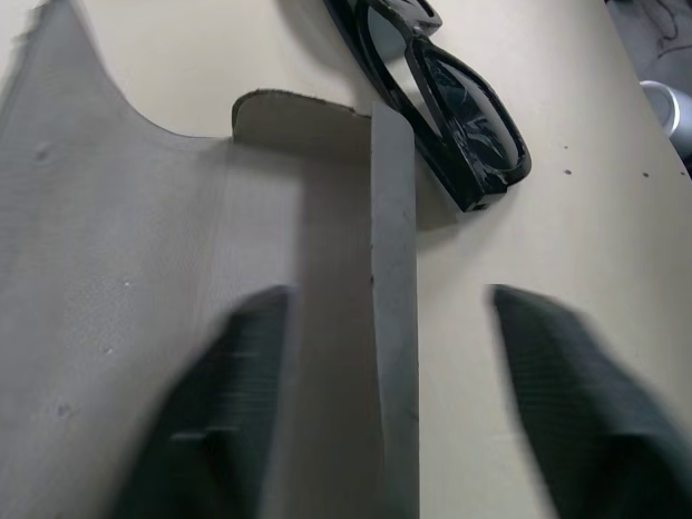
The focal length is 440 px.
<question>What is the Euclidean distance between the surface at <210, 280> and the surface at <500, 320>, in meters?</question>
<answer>About 0.071 m, straight-line.</answer>
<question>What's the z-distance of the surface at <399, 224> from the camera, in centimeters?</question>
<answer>11.3 cm or so.</answer>
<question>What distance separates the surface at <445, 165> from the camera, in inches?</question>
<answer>Somewhere near 5.7 in.</answer>
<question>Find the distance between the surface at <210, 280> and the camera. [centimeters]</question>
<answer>Its depth is about 11.4 cm.</answer>
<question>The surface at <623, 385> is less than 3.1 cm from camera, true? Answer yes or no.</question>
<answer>No.</answer>
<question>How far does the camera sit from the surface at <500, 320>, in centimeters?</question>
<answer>Maybe 9.1 cm.</answer>
